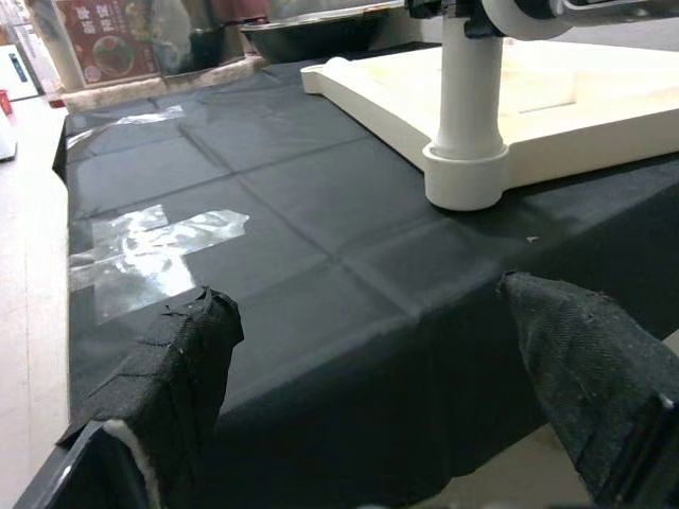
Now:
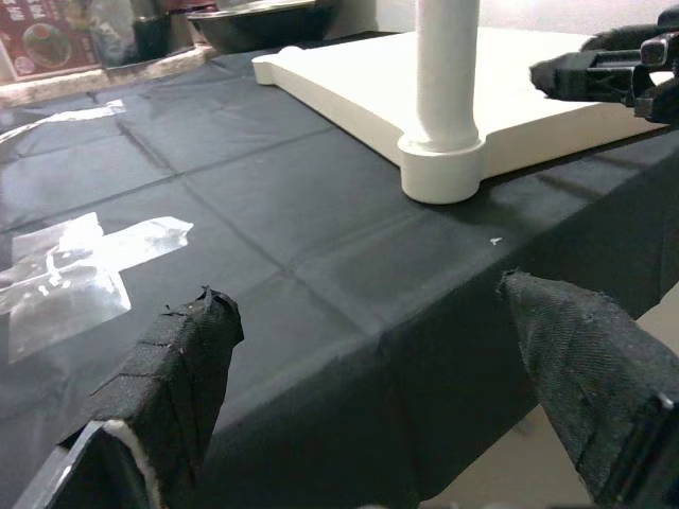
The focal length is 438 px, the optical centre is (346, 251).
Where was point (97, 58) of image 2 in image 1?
[156, 67]
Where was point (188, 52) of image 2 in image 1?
[239, 62]
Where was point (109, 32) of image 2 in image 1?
[168, 43]
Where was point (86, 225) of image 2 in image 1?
[153, 215]
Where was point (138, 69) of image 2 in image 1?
[192, 77]
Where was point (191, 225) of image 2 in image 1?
[247, 217]
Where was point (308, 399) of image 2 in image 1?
[352, 367]
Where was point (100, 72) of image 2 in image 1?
[158, 80]
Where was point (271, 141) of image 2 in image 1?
[318, 145]
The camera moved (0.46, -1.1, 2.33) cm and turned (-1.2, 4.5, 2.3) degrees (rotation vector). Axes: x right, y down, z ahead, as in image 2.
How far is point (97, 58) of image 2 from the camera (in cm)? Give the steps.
In image 1: (156, 67)
Lens distortion: small
With the camera's turn undone = (156, 67) rotated by (1.2, -4.5, -2.3) degrees = (104, 57)
Shift in x = 104 - 97 = 7 px, too small to triangulate
Estimated depth ≈ 108.8 cm
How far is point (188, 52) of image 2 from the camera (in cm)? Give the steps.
In image 1: (239, 62)
Lens distortion: small
With the camera's turn undone = (239, 62) rotated by (1.2, -4.5, -2.3) degrees = (193, 52)
Shift in x = 193 - 188 = 5 px, too small to triangulate
Estimated depth ≈ 119.3 cm
